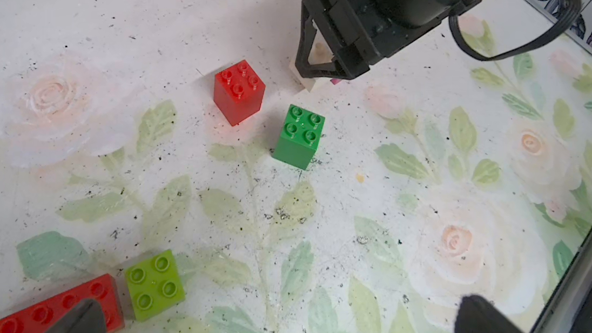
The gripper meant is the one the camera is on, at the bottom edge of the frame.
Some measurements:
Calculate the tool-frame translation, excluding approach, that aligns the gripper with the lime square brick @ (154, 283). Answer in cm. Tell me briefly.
The gripper should go 8.4 cm left and 10.9 cm down.
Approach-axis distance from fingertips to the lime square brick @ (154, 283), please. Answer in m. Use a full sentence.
Measured along the approach axis, the fingertips are short of the lime square brick @ (154, 283) by 0.101 m.
